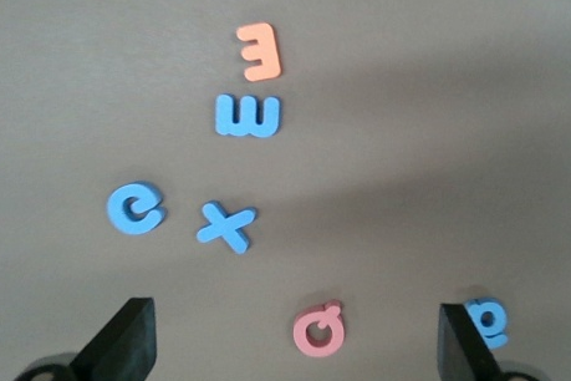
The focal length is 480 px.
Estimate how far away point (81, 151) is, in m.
0.29
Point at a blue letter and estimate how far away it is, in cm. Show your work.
Pixel: (230, 125)
Endpoints: (215, 115), (280, 117)
Size in the image = √((280 - 215)² + (117 - 115)²) = 65 px
True size ≈ 3.8 cm
Distance from the camera = focal length · true size / size in the image = 480 · 3.8 / 65 = 28.1 cm
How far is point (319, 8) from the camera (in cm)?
28.3
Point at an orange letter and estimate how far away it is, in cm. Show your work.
Pixel: (264, 51)
Endpoints: (253, 23), (264, 78)
Size in the image = √((264 - 253)² + (78 - 23)²) = 56 px
True size ≈ 3.2 cm
Distance from the camera = focal length · true size / size in the image = 480 · 3.2 / 56 = 27.4 cm
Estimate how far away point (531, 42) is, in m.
0.29
